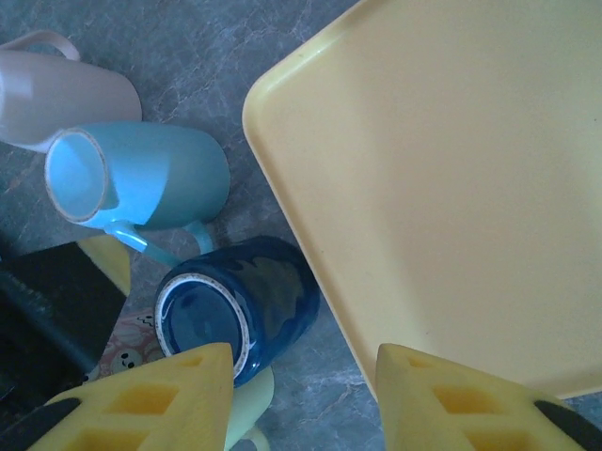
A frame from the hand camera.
Question: Right or left: which direction should I push the light blue mug at (x=122, y=178) to close its gap with the photo's centre line?
Answer: right

Question: If the arm carries something sideways from the light blue mug at (x=122, y=178) to the dark blue glazed mug at (x=247, y=295), which direction does it move across the picture, right or left?
Answer: right

Question: To move the yellow tray at (x=425, y=140) toward the middle of the image, do I slide it right or left?
Answer: left

